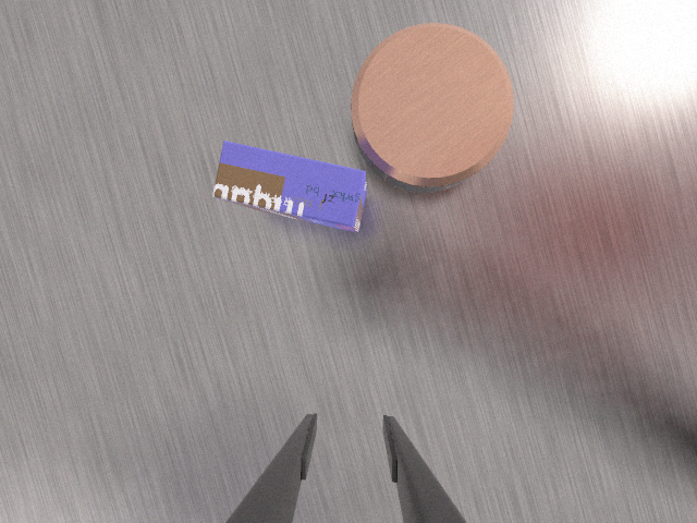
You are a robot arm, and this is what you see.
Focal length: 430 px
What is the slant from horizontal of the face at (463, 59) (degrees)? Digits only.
0
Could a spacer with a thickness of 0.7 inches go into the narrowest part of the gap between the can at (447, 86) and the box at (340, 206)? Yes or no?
No.
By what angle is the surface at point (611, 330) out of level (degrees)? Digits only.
0
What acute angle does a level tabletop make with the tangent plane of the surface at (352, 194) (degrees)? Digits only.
2
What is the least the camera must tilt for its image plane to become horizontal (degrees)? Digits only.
4
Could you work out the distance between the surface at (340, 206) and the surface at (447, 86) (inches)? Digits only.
3.8
